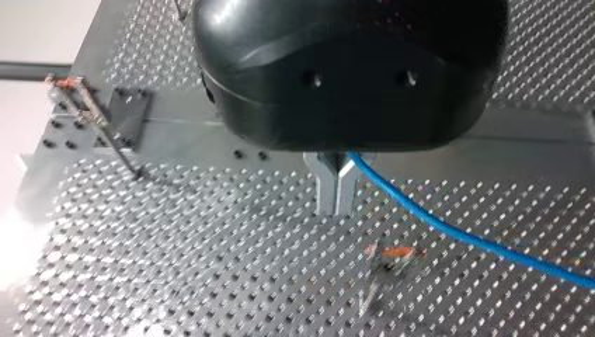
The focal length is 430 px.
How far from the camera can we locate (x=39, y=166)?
525 millimetres

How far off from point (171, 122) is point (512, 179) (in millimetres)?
428

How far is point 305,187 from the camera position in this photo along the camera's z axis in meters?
0.506

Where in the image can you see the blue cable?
[449, 228]

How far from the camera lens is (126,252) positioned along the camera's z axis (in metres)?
0.471

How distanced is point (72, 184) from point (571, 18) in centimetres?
73.8

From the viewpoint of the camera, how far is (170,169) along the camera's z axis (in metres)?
0.522

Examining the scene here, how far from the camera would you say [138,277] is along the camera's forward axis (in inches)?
17.96

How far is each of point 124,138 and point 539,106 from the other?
53.8 centimetres

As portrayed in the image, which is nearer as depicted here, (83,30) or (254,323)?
(254,323)

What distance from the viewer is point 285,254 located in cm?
46.5

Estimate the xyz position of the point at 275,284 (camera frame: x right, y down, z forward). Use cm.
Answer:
(-2.7, 11.2, 45.0)

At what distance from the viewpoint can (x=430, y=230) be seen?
477 millimetres

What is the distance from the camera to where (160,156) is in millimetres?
530

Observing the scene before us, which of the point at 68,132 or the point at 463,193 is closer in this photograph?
the point at 463,193

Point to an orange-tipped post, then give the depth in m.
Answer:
(97, 114), 0.411 m

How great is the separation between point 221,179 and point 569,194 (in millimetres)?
409

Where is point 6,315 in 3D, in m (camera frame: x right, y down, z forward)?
(-0.305, 0.142, 0.440)

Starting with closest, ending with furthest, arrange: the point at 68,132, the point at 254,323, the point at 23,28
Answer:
the point at 254,323 < the point at 68,132 < the point at 23,28
